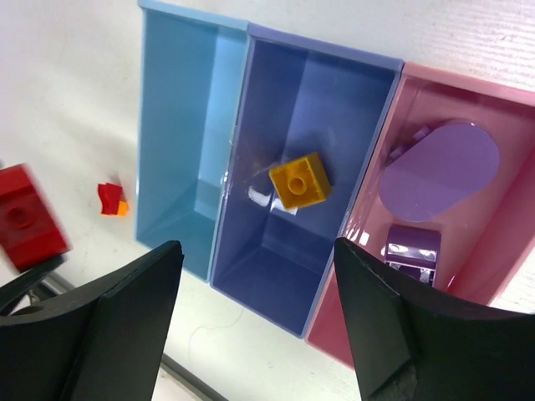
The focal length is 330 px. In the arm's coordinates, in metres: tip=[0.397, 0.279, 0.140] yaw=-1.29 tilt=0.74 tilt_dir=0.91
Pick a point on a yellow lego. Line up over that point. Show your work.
Yellow lego: pixel (302, 184)
Going straight down, the gripper lands at: (321, 198)
Error right in the image ~ -0.014 m
Error up in the image ~ 0.008 m
Image right, in the arm's axes = (cos(yaw), sin(yaw)) = (cos(-1.29), sin(-1.29)) = (0.277, -0.961)
Image up, in the arm's axes = (-sin(yaw), cos(yaw)) = (0.961, 0.277)
Move = error right * image right + error up * image up = -0.014 * (0.277, -0.961) + 0.008 * (0.961, 0.277) = (0.004, 0.016) m
New position = tip + move = (0.397, 0.279) + (0.004, 0.016) = (0.401, 0.295) m
Length of the move = sqrt(0.004**2 + 0.016**2) = 0.016 m
Lined up to begin with (within 0.02 m)? 0.016 < 0.02, so yes
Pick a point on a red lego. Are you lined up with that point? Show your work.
Red lego: pixel (32, 238)
Going straight down, the gripper lands at: (321, 198)
Error right in the image ~ -0.139 m
Error up in the image ~ -0.013 m
Image right, in the arm's axes = (cos(yaw), sin(yaw)) = (cos(-1.29), sin(-1.29)) = (0.277, -0.961)
Image up, in the arm's axes = (-sin(yaw), cos(yaw)) = (0.961, 0.277)
Move = error right * image right + error up * image up = -0.139 * (0.277, -0.961) + (-0.013) * (0.961, 0.277) = (-0.051, 0.130) m
New position = tip + move = (0.397, 0.279) + (-0.051, 0.130) = (0.346, 0.409) m
Length of the move = sqrt((-0.051)**2 + 0.130**2) = 0.140 m
Lined up (within 0.02 m)? 0.140 >= 0.02, so no
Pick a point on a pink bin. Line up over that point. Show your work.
Pink bin: pixel (487, 231)
Going straight down, the gripper lands at: (321, 198)
Error right in the image ~ 0.098 m
Error up in the image ~ -0.012 m
Image right, in the arm's axes = (cos(yaw), sin(yaw)) = (cos(-1.29), sin(-1.29)) = (0.277, -0.961)
Image up, in the arm's axes = (-sin(yaw), cos(yaw)) = (0.961, 0.277)
Move = error right * image right + error up * image up = 0.098 * (0.277, -0.961) + (-0.012) * (0.961, 0.277) = (0.016, -0.098) m
New position = tip + move = (0.397, 0.279) + (0.016, -0.098) = (0.413, 0.181) m
Length of the move = sqrt(0.016**2 + (-0.098)**2) = 0.099 m
Lined up to begin with (within 0.02 m)? 0.099 >= 0.02, so no
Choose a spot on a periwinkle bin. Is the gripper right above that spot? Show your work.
Periwinkle bin: pixel (316, 96)
Going straight down, the gripper lands at: (321, 198)
Error right in the image ~ -0.013 m
Error up in the image ~ 0.065 m
Image right, in the arm's axes = (cos(yaw), sin(yaw)) = (cos(-1.29), sin(-1.29)) = (0.277, -0.961)
Image up, in the arm's axes = (-sin(yaw), cos(yaw)) = (0.961, 0.277)
Move = error right * image right + error up * image up = -0.013 * (0.277, -0.961) + 0.065 * (0.961, 0.277) = (0.059, 0.030) m
New position = tip + move = (0.397, 0.279) + (0.059, 0.030) = (0.456, 0.309) m
Length of the move = sqrt(0.059**2 + 0.030**2) = 0.066 m
Lined up (within 0.02 m)? 0.066 >= 0.02, so no
